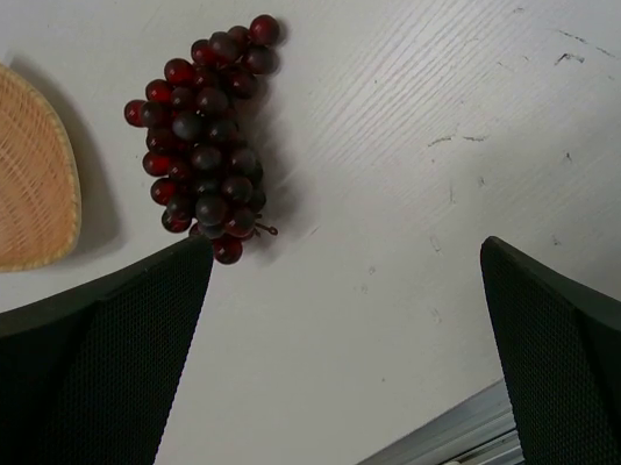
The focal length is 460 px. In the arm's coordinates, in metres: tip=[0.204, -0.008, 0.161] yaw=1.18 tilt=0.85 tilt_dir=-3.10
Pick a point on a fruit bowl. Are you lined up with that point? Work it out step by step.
Fruit bowl: at (36, 204)
Going straight down, the gripper lands at: (458, 190)
Offset right in the image ≈ -0.408 m
Offset up in the image ≈ -0.039 m
Image right, in the arm's axes = (cos(yaw), sin(yaw)) = (cos(1.18), sin(1.18)) = (0.381, 0.925)
Image up, in the arm's axes = (-sin(yaw), cos(yaw)) = (-0.925, 0.381)
Move = offset right × image right + offset up × image up = -0.408 × (0.381, 0.925) + (-0.039) × (-0.925, 0.381) = (-0.119, -0.392) m
Target = tip + move = (0.204, -0.008) + (-0.119, -0.392) = (0.085, -0.400) m
Length of the move = √((-0.119)² + (-0.392)²) = 0.410 m
Lined up (within 0.02 m)? 0.410 ≥ 0.02, so no
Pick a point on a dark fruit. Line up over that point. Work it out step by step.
Dark fruit: at (264, 28)
Going straight down, the gripper lands at: (458, 190)
Offset right in the image ≈ -0.131 m
Offset up in the image ≈ 0.104 m
Image right, in the arm's axes = (cos(yaw), sin(yaw)) = (cos(1.18), sin(1.18)) = (0.381, 0.925)
Image up, in the arm's axes = (-sin(yaw), cos(yaw)) = (-0.925, 0.381)
Move = offset right × image right + offset up × image up = -0.131 × (0.381, 0.925) + 0.104 × (-0.925, 0.381) = (-0.146, -0.082) m
Target = tip + move = (0.204, -0.008) + (-0.146, -0.082) = (0.058, -0.090) m
Length of the move = √((-0.146)² + (-0.082)²) = 0.167 m
Lined up before the move (within 0.02 m)? 0.167 ≥ 0.02, so no
